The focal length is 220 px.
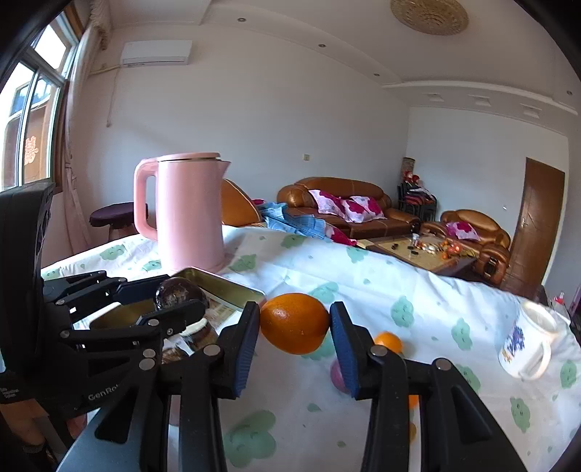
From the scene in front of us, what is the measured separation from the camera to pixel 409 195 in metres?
3.549

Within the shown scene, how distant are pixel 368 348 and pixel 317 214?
2.289m

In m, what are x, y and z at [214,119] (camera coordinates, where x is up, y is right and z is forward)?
(1.457, -0.877, 2.063)

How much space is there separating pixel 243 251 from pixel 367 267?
257mm

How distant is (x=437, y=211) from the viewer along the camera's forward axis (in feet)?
11.701

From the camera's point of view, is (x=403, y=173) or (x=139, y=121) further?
(x=403, y=173)

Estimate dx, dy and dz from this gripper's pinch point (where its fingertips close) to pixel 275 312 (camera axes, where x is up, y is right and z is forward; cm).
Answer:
(0.3, -1.0, -1.4)

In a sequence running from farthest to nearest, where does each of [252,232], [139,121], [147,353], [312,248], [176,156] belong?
[139,121]
[252,232]
[312,248]
[176,156]
[147,353]

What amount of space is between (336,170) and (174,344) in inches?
131.13

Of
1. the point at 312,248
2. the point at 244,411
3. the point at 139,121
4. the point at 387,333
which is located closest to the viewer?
the point at 244,411

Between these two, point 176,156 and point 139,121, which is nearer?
point 176,156

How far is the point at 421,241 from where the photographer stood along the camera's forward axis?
5.930 ft

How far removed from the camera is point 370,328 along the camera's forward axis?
30.2cm

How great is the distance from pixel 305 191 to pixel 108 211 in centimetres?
217.6

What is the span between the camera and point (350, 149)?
10.441 feet

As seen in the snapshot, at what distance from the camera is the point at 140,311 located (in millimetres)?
242

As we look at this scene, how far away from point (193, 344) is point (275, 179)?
271.2 cm

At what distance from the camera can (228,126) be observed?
217.7 centimetres

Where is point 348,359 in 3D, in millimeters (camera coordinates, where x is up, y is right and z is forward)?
(-43, 22, 79)

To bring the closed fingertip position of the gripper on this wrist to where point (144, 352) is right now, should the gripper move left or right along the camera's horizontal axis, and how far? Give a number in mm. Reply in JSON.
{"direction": "left", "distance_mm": 77}

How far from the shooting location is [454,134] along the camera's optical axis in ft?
9.692

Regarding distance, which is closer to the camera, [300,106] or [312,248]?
[312,248]

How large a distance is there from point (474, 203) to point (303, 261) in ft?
13.493

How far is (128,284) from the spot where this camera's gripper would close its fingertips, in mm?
132

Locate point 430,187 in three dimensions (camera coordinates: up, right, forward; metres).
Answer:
(1.223, 2.668, 3.619)

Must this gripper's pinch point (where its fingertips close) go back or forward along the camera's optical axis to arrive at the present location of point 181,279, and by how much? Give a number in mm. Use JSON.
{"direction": "forward", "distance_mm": 38}

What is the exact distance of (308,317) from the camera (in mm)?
111
